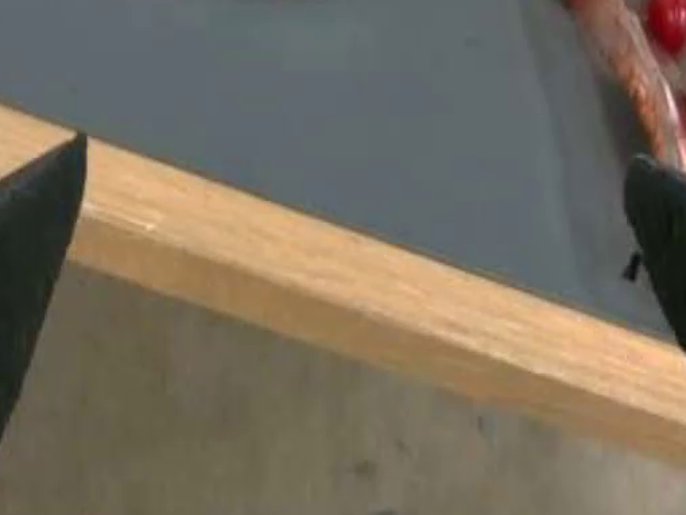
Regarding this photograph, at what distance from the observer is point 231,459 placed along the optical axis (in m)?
0.918

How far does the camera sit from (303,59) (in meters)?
0.272

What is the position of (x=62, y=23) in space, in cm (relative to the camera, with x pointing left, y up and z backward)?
(10.6, 6.6, -23.5)

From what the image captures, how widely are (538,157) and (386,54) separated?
2.97 inches

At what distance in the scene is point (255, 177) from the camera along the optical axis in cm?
23.6

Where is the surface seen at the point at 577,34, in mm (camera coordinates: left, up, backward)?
(-126, 91, -356)

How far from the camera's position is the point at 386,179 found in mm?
257

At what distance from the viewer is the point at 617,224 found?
292 mm

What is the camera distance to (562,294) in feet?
0.856

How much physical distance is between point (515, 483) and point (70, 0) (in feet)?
3.157

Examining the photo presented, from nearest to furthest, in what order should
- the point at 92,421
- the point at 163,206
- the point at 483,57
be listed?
the point at 163,206, the point at 483,57, the point at 92,421

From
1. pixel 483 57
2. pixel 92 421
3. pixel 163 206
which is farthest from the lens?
pixel 92 421

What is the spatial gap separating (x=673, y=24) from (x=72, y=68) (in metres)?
0.323

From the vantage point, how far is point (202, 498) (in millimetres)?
882

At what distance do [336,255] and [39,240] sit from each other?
0.140 metres

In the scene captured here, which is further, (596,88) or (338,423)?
(338,423)

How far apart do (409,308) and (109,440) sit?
2.422ft

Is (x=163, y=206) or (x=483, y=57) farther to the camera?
(x=483, y=57)

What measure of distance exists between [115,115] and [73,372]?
2.453 feet

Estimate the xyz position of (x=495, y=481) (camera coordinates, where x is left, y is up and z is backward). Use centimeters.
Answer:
(-23.0, -25.5, -105.4)

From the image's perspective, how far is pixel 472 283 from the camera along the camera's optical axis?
0.816 feet

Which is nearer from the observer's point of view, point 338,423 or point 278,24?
point 278,24

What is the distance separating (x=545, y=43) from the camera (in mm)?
341
